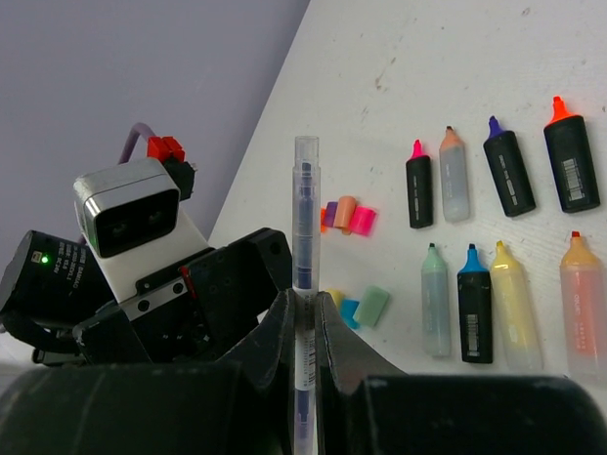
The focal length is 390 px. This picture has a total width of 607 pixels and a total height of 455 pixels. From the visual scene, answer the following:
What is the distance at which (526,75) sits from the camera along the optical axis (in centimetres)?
34.8

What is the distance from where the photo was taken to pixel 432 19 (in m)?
0.47

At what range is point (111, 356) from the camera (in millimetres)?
173

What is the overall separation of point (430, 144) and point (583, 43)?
0.491 ft

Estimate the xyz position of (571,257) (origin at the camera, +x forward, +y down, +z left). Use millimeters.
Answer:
(266, 21, -189)

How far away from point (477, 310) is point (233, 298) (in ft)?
0.66

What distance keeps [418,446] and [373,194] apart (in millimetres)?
435

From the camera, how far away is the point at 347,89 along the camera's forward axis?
0.56 metres

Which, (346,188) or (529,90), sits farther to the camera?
(346,188)

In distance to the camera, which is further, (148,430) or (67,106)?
(67,106)

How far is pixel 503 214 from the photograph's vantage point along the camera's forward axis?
32.6 cm

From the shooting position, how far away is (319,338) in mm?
96

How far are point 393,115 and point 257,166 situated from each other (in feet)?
1.02

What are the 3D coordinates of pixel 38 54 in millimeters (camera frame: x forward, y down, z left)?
(587, -263, 402)

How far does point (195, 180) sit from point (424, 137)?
495mm

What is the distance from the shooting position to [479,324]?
30.2 cm

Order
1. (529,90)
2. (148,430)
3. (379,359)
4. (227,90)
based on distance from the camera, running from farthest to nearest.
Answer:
(227,90), (529,90), (379,359), (148,430)

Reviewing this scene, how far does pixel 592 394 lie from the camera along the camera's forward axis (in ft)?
0.80

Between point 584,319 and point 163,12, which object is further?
point 163,12

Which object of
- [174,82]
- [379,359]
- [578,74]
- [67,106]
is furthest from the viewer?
[174,82]

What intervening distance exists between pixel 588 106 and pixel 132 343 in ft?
1.18

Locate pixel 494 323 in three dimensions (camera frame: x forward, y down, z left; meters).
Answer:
(0.305, 0.078, -0.154)

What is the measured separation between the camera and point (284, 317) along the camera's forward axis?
0.11m
